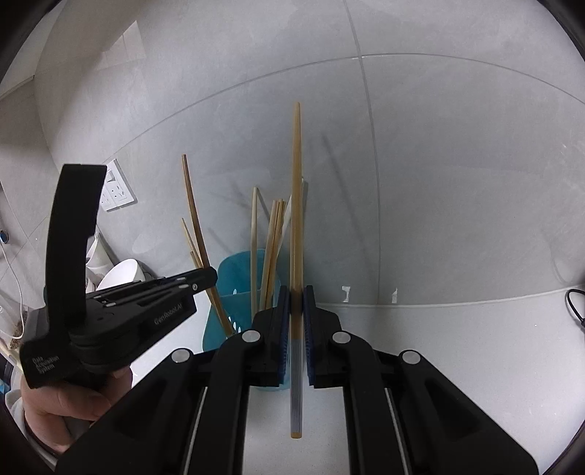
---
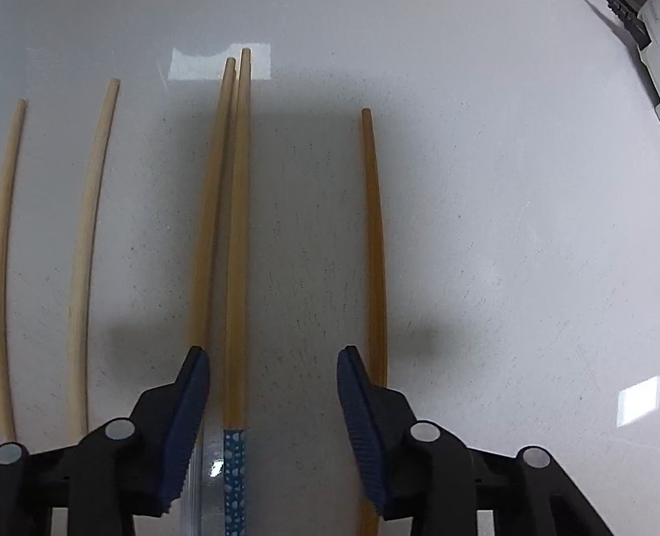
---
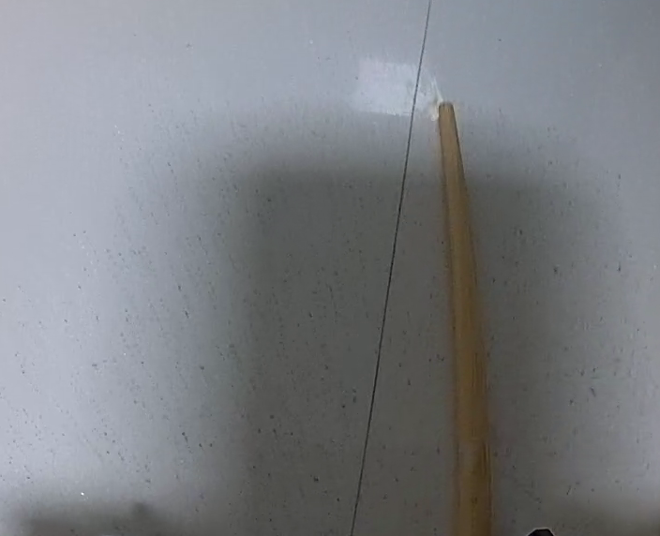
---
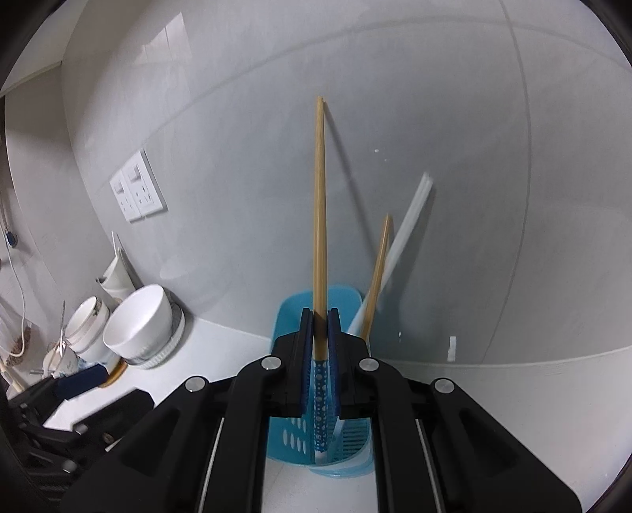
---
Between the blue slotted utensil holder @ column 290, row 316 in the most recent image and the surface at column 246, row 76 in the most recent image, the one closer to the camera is the surface at column 246, row 76 in the most recent image.
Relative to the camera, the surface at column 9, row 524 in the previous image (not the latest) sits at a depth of 111 mm.
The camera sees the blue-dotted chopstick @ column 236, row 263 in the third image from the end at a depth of 148 mm.
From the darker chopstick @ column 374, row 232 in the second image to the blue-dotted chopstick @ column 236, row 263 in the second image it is 58 mm.
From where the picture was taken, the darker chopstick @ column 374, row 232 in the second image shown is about 160 mm away.
